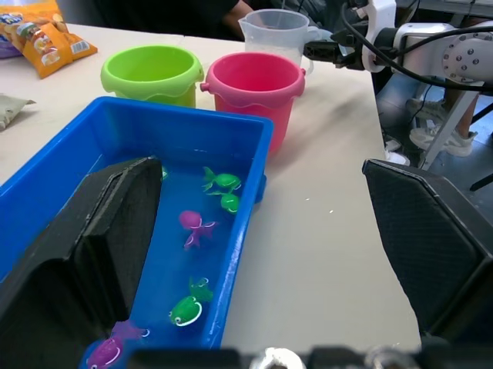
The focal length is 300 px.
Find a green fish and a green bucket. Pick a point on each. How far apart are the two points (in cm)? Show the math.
Green fish: pixel (187, 310), depth ≈ 22.2 cm
Green bucket: pixel (155, 84), depth ≈ 32.7 cm
Difference across the image ≈ 20.9 cm
Depth difference = 32.7 − 22.2 = 10.5 cm
Distance = √(difference across the image² + depth difference²) = √(20.9² + 10.5²) = 23.4 cm
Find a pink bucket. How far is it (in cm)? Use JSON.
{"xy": [254, 84], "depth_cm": 40.8}
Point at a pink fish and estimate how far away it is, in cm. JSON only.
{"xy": [190, 219], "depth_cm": 28.2}
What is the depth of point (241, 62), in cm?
39.3
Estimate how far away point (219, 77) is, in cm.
37.3
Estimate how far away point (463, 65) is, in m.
0.343
